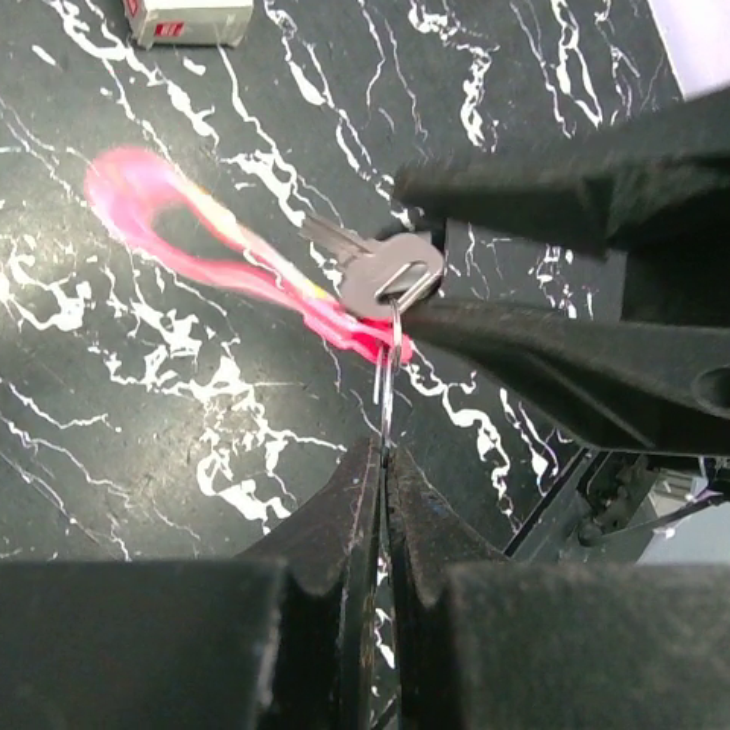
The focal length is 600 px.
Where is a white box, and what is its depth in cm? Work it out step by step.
Position in the image: (158, 22)
Edges: (130, 24), (247, 24)
Size in the image = 247 - 130 = 117 px
Actual size ≈ 5.6 cm
Depth = focal length × actual size / size in the image = 600 × 5.6 / 117 = 28.7 cm
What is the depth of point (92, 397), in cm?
28.7
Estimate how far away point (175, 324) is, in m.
0.308
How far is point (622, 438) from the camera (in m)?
0.161
